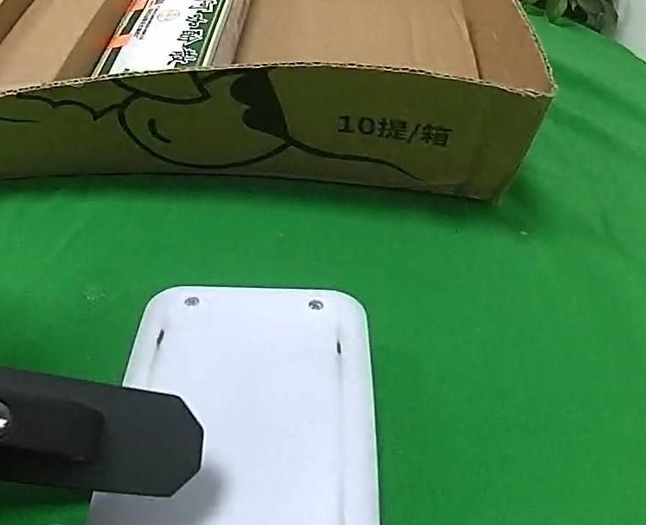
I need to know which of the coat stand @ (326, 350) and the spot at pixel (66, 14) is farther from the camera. I can't spot any coat stand.
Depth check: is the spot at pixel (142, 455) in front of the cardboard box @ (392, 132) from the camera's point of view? yes
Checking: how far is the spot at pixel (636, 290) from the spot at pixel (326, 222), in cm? The 3D distance between the spot at pixel (636, 290) and the spot at pixel (326, 222) comes to 13.5 centimeters.
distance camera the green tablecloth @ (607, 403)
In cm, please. By my estimate, the green tablecloth @ (607, 403) is 15.2 centimeters from the camera.
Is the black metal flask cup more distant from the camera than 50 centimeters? I can't find the black metal flask cup in this picture.
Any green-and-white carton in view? yes
